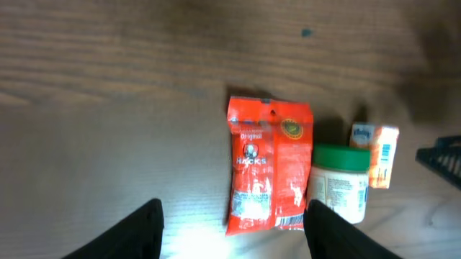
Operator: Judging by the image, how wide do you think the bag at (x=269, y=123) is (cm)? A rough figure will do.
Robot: The width of the bag at (x=269, y=123) is 9 cm.
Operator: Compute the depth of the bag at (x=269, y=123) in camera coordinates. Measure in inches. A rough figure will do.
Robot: The bag at (x=269, y=123) lies at roughly 11 in from the camera.
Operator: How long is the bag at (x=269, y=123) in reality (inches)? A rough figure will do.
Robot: The longest visible dimension of the bag at (x=269, y=123) is 6 in.
